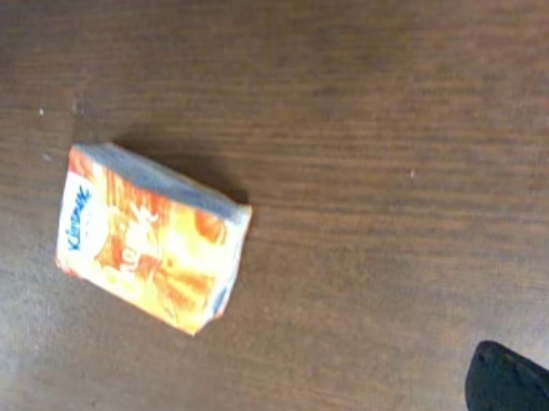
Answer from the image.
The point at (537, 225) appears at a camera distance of 16.7 cm.
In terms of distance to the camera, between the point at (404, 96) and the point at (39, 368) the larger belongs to the point at (39, 368).
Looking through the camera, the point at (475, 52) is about 16.3 cm away.
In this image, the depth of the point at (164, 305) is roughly 18.3 cm.
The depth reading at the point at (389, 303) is 18.5 cm.
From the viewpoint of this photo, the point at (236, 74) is 18.6 cm away.
